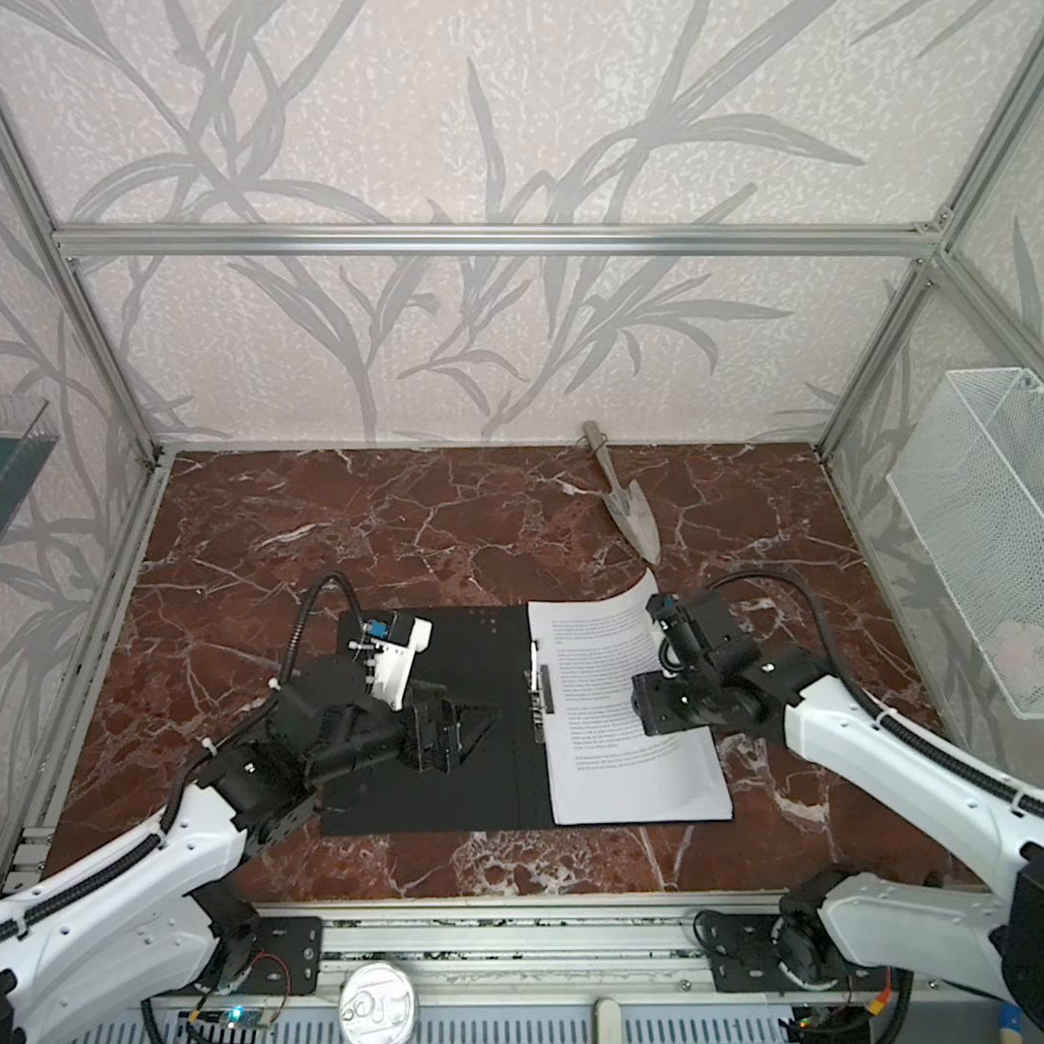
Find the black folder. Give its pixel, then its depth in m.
(502, 783), 0.871 m
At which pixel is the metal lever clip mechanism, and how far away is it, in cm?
(542, 702), 92.3 cm
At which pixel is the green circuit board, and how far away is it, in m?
(234, 1026), 0.720 m
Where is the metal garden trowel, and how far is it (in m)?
(628, 504), 1.153 m
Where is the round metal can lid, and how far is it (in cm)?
(377, 1004), 68.0 cm
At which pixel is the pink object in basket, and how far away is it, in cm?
(1019, 650), 74.9 cm
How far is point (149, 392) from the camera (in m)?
1.178
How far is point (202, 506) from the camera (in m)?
1.169
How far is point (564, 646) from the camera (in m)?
0.989
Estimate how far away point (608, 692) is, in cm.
94.2
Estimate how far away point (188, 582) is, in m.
1.064
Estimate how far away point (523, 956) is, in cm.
76.9
